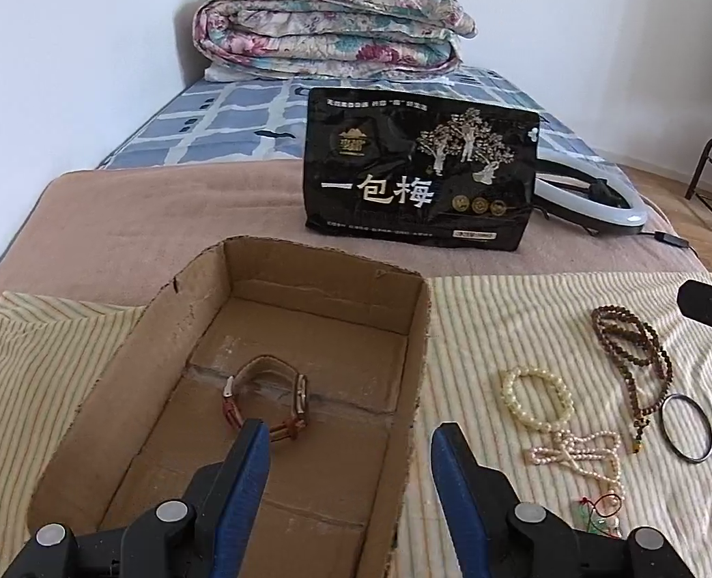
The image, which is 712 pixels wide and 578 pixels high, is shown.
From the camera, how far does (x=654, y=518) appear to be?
21.2 centimetres

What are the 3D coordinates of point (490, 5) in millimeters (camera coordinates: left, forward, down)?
(-511, 1279, -1093)

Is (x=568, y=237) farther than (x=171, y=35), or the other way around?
(x=171, y=35)

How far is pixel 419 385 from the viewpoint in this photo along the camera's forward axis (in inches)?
8.74

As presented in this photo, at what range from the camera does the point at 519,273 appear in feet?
1.354

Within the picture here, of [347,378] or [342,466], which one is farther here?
[347,378]

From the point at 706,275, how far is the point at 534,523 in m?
0.597

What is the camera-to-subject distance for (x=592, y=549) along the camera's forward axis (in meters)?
0.063

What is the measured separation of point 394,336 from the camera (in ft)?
1.071

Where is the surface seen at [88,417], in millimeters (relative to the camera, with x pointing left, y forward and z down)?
(151, 194, 70)

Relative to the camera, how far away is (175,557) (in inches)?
2.41

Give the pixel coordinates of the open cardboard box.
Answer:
[413,370]

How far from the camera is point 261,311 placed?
0.335m

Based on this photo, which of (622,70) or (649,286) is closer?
(649,286)

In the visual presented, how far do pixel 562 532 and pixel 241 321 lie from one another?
29.2 cm

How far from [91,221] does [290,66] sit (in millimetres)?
777

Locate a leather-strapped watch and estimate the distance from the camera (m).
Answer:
(266, 403), 0.270 m

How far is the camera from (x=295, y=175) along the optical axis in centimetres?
52.9

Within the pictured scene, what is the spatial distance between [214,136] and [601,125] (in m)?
1.715
